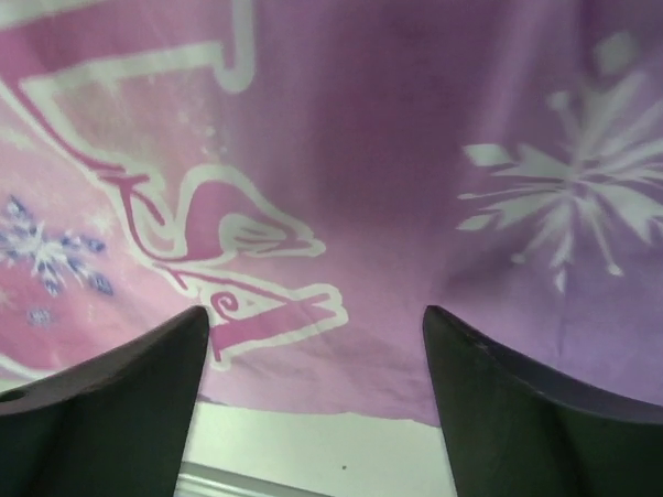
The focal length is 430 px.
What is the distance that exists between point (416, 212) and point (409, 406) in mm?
110

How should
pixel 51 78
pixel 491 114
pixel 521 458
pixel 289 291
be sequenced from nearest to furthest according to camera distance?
pixel 521 458
pixel 491 114
pixel 51 78
pixel 289 291

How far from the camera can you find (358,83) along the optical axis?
0.344 feet

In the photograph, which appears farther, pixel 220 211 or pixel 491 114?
pixel 220 211

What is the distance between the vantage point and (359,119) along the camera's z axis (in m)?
0.111

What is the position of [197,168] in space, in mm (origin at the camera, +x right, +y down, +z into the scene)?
(-42, -25, 135)

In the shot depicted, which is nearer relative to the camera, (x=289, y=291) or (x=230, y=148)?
(x=230, y=148)

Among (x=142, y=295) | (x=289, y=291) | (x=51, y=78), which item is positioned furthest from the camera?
(x=142, y=295)

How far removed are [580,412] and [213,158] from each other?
11.2cm

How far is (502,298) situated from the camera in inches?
5.57

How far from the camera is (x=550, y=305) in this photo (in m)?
0.138

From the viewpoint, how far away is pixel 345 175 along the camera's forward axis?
0.124 meters

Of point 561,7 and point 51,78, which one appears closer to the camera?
point 561,7

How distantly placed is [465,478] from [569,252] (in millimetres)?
69

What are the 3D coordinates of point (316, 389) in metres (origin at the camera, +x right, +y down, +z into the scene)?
(-0.007, 0.068, 0.207)

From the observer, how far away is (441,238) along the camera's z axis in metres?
0.131

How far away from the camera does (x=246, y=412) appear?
0.257 m

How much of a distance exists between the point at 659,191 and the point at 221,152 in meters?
0.117

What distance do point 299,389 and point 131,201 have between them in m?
0.118

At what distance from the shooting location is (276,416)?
0.249m

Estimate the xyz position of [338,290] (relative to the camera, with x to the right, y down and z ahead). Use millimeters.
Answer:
(3, 15, 159)

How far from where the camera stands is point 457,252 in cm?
13.3

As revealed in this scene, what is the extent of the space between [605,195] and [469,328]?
4.9cm
